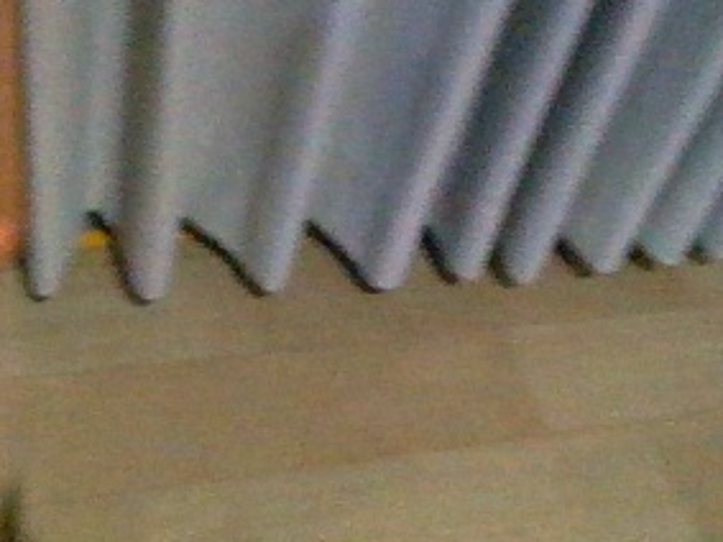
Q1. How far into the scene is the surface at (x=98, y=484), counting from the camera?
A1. ~87.2 cm

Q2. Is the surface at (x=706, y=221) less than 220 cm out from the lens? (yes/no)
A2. Yes

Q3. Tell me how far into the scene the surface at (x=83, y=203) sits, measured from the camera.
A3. ~91.8 cm

